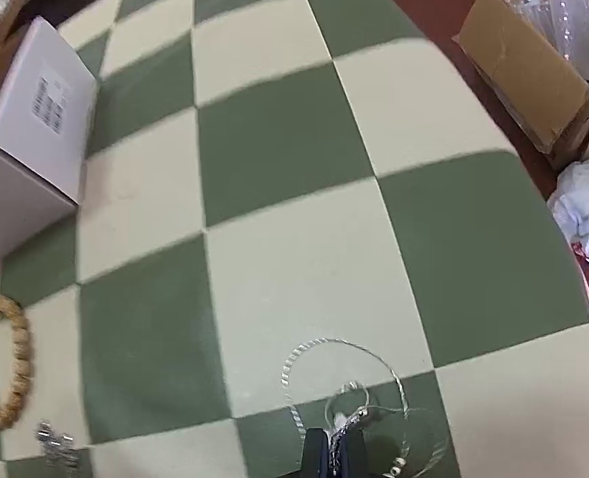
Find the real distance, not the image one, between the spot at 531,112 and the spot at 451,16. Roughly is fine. 17 inches.
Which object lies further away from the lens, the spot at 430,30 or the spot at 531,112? The spot at 430,30.
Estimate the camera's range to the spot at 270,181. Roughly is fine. 7 inches.
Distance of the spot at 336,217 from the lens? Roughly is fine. 6 inches.
